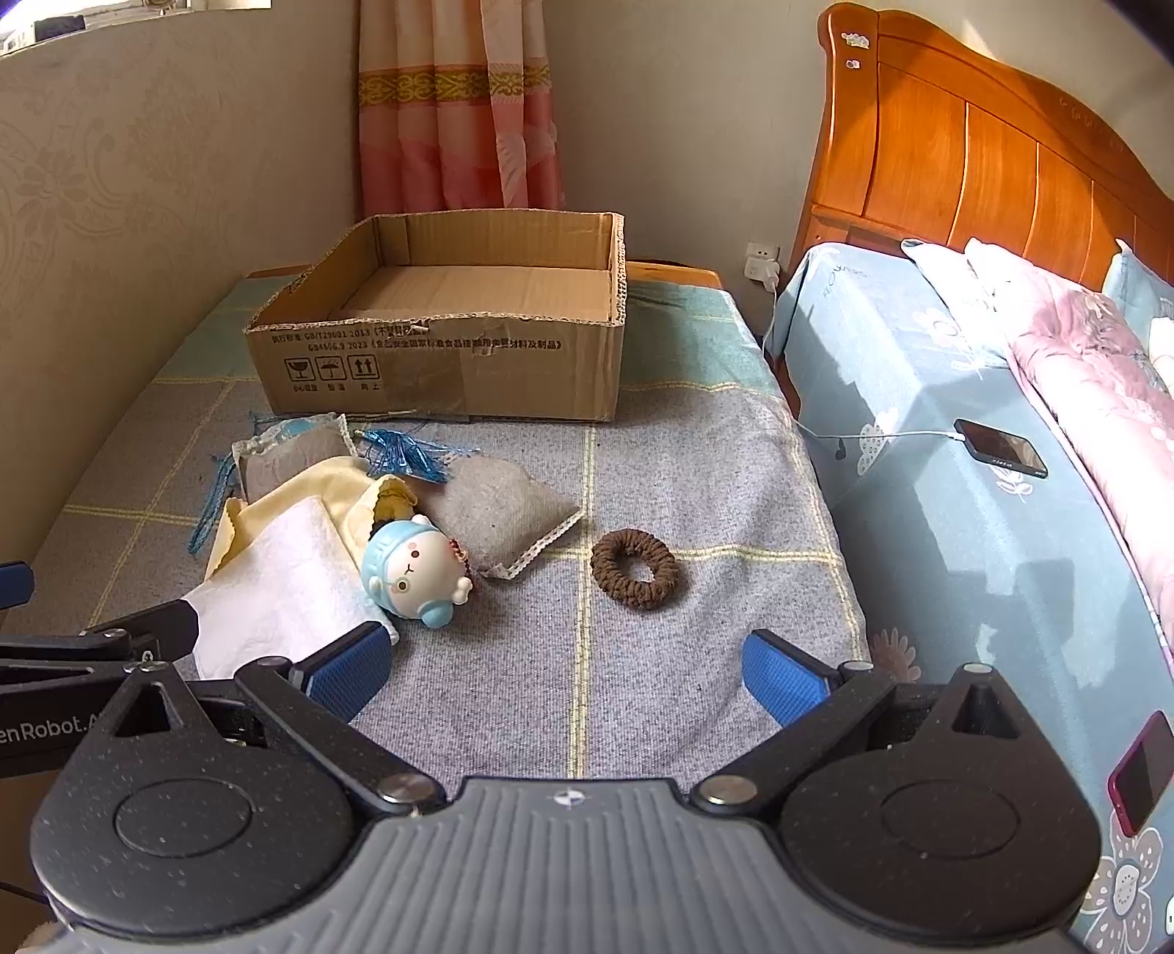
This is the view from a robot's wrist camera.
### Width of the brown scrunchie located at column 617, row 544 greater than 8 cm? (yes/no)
no

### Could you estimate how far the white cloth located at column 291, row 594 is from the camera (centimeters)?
About 24.7 cm from the camera.

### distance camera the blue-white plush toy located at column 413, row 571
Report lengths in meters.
The camera is 0.232 m from the blue-white plush toy located at column 413, row 571.

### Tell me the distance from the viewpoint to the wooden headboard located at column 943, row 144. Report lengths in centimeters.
Its depth is about 80.5 cm.

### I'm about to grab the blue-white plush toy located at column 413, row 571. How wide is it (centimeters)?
4.9 cm

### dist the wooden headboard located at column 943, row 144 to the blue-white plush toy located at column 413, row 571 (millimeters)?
1363 mm or so.

